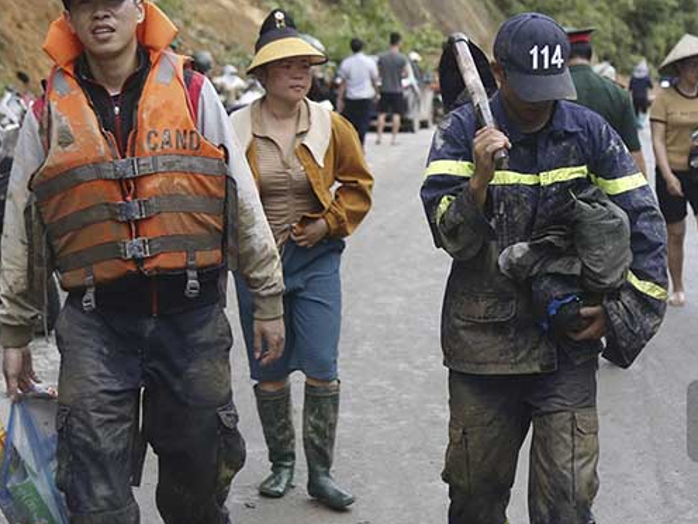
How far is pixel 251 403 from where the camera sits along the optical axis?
687cm

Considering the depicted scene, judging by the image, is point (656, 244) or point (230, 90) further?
point (230, 90)

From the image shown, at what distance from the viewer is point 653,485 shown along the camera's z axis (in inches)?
222

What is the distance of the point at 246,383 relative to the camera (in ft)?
23.7

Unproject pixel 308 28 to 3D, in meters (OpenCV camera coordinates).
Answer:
(-0.86, -5.02, 27.49)

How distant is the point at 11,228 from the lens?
13.0 ft

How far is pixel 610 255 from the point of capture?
3745 millimetres

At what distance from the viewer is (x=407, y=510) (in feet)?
17.5

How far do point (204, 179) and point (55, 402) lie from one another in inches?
32.8

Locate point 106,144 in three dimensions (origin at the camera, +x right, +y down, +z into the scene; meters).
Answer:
(-0.71, -0.35, 3.81)

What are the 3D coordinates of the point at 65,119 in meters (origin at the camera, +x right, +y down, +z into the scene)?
(-0.83, -0.42, 3.82)

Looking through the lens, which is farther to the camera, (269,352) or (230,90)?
(230,90)

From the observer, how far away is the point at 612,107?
777 cm

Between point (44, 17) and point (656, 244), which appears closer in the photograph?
point (656, 244)

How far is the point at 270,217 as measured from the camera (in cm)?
530

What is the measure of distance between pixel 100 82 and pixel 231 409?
109 cm

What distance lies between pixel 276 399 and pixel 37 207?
1785 millimetres

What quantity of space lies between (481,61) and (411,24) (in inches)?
1323

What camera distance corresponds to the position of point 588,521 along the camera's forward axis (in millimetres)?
3844

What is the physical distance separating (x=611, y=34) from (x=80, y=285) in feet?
184

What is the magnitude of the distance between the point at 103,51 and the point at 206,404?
44.0 inches
